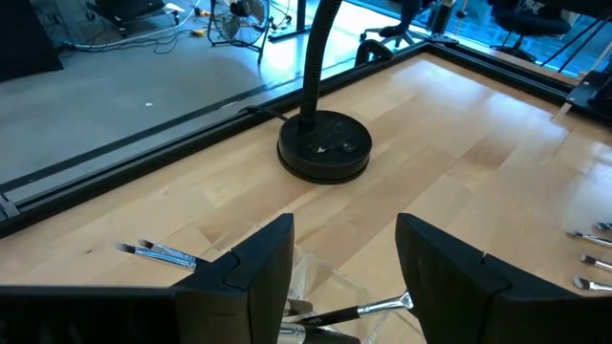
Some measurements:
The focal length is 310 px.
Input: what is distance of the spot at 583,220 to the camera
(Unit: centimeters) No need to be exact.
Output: 39 cm
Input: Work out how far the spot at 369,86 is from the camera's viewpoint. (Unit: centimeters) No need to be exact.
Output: 58 cm
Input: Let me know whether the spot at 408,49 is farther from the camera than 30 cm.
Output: yes
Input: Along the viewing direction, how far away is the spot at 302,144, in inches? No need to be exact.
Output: 16 in
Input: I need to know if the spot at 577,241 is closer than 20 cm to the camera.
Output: no
